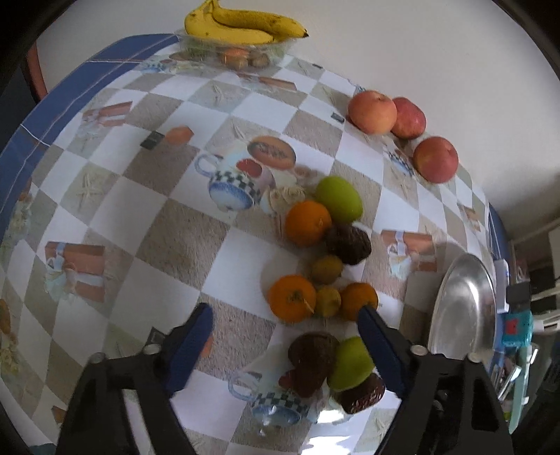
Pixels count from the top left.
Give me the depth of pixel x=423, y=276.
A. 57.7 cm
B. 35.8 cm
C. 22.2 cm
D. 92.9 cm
C.
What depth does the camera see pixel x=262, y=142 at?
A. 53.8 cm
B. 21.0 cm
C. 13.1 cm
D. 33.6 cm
B.
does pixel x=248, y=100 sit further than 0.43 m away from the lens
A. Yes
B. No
B.
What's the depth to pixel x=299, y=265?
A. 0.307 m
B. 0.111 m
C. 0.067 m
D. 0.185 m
D.
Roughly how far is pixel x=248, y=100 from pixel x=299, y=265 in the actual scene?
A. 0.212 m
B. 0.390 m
A.
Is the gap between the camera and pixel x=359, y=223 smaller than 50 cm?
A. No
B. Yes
B.
